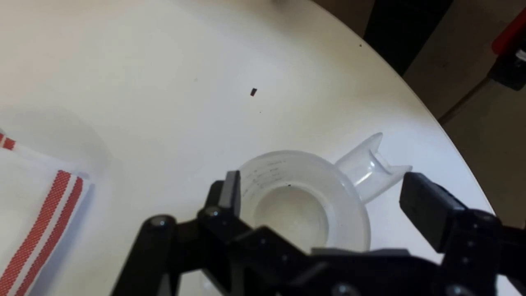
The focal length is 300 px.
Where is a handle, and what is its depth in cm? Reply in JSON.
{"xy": [365, 174], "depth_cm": 22.8}
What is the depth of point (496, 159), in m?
0.913
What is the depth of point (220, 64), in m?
0.285
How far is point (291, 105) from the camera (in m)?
0.264
